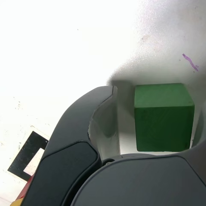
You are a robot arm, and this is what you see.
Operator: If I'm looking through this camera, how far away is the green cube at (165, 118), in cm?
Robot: 11.3 cm
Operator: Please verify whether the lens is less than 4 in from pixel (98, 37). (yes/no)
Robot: No
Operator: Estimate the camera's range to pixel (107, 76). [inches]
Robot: 5.9 in
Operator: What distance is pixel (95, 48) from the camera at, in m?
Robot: 0.139 m
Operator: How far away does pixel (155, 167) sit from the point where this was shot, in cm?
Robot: 5.6 cm
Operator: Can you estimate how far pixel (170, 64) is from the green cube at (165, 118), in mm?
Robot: 48 mm
